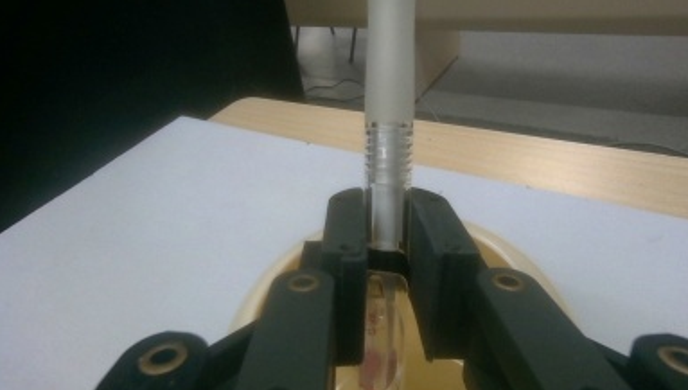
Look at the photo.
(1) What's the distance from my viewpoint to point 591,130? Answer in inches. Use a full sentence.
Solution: The range from the camera to point 591,130 is 58.0 inches.
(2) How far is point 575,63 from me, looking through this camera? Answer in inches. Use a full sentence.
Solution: The range from the camera to point 575,63 is 74.5 inches.
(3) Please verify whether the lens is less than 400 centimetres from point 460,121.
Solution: yes
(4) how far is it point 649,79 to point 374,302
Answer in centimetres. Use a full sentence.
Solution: Going straight from point 649,79 to point 374,302 covers 213.8 centimetres.
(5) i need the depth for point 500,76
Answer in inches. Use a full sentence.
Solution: Along the camera's viewing axis, point 500,76 is 76.0 inches out.
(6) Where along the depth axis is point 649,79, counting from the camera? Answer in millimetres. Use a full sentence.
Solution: From the viewpoint of this photo, point 649,79 is 1674 millimetres away.
